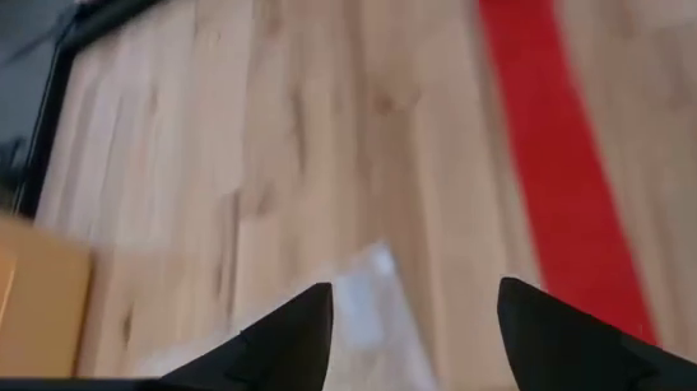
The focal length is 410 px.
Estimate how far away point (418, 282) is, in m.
0.277
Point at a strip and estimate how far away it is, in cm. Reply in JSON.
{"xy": [562, 190], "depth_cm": 25.2}
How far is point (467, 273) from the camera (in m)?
0.264
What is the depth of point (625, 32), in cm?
26.3
